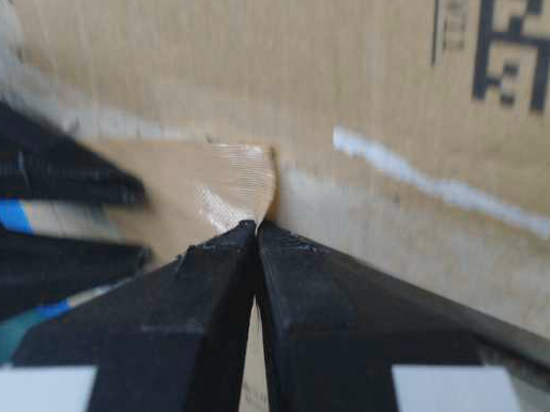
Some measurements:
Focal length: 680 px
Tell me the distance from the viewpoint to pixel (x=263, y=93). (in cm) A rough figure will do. Maybe 14 cm.
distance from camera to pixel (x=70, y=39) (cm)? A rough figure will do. I'd estimate 18 cm.
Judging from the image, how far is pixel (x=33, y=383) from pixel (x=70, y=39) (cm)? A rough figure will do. It's about 13 cm.
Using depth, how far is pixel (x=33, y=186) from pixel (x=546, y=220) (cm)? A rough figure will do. Straight line: 11 cm.
